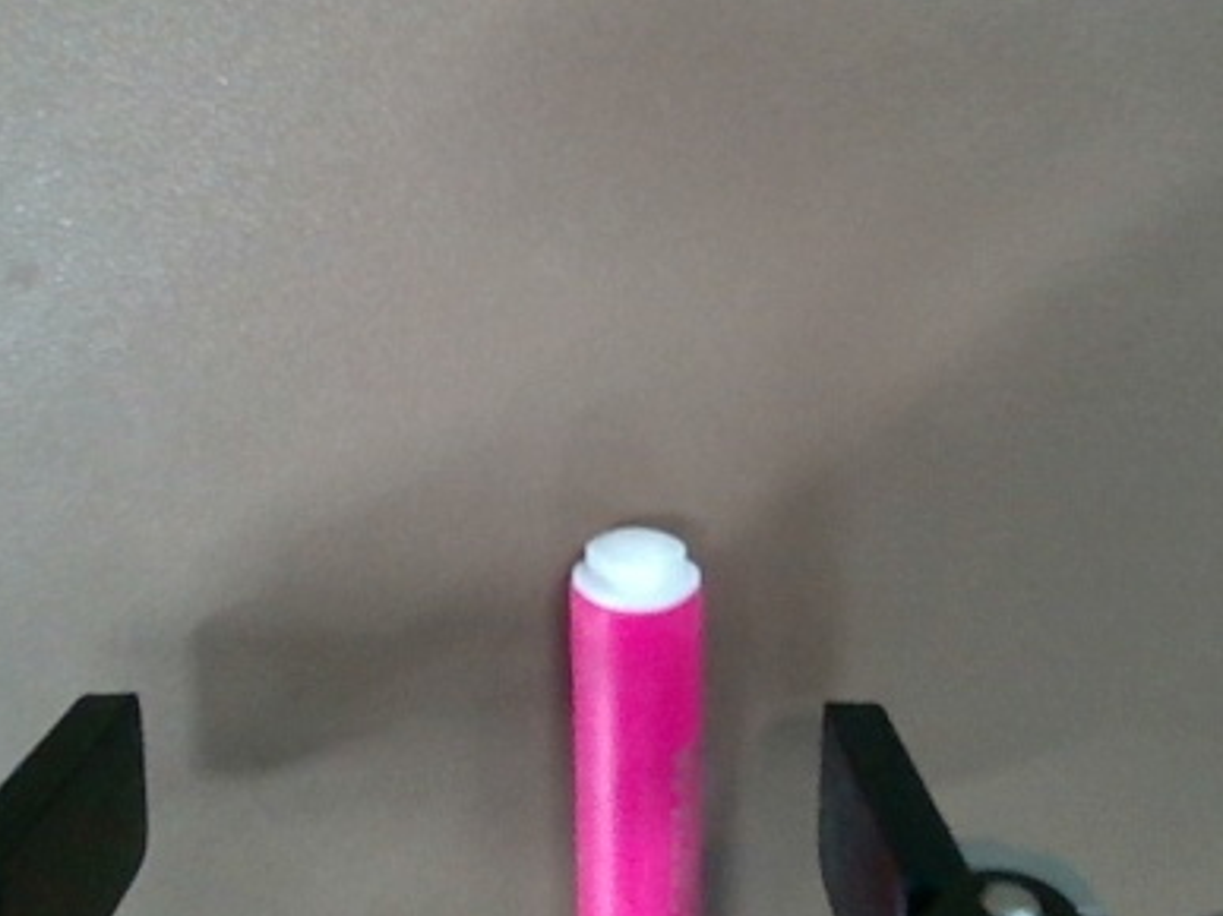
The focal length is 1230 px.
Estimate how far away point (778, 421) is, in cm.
15.1
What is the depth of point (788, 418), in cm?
15.1
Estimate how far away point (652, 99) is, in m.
0.145
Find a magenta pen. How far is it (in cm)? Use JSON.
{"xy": [633, 794], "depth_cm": 14.9}
